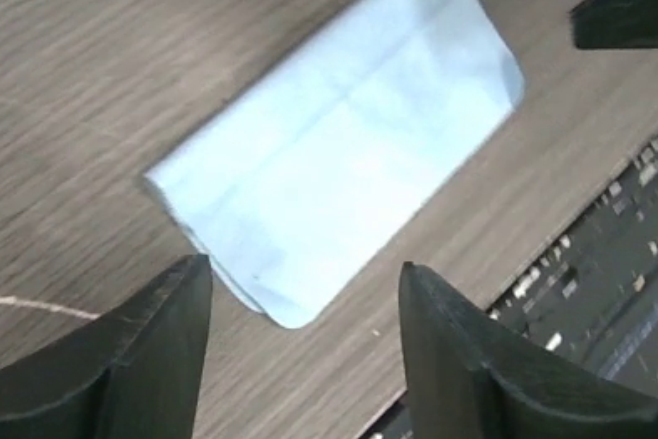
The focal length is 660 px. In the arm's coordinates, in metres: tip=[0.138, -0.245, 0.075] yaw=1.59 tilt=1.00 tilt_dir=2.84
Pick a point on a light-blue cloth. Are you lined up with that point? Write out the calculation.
Light-blue cloth: at (305, 176)
Going straight down, the gripper lands at: (217, 258)
Error right in the picture ≈ 0.030 m
Error up in the picture ≈ 0.026 m
Picture right, in the arm's axes = (cos(yaw), sin(yaw)) = (cos(1.59), sin(1.59)) = (-0.019, 1.000)
Picture up, in the arm's axes = (-sin(yaw), cos(yaw)) = (-1.000, -0.019)
Move = error right × picture right + error up × picture up = 0.030 × (-0.019, 1.000) + 0.026 × (-1.000, -0.019) = (-0.027, 0.030) m
Goal = tip + move = (0.138, -0.245) + (-0.027, 0.030) = (0.111, -0.215) m
Length of the move = √((-0.027)² + 0.030²) = 0.040 m
Lined up (within 0.02 m)? 0.040 ≥ 0.02, so no
